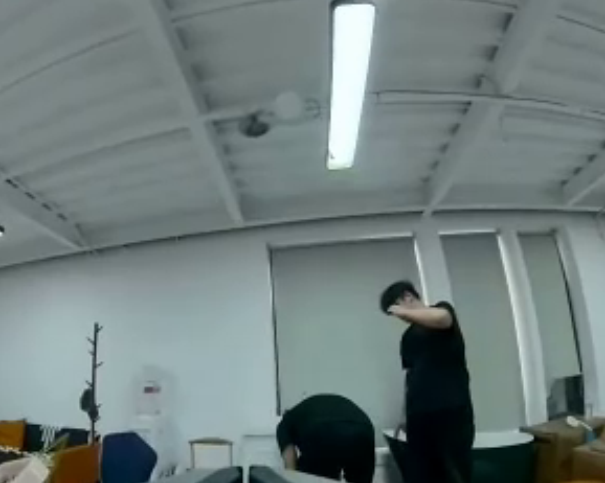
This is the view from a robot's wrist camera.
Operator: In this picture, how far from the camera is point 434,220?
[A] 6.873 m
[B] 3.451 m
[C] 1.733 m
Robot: B
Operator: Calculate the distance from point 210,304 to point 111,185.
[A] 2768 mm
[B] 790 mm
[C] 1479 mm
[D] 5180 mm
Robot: C
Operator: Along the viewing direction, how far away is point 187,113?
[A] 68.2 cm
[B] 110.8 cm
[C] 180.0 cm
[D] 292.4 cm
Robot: C
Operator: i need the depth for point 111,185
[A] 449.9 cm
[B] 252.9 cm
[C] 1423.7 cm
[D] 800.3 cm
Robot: B
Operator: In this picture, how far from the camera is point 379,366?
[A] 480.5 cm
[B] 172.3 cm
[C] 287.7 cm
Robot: C
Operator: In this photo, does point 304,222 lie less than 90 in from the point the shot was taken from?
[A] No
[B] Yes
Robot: A
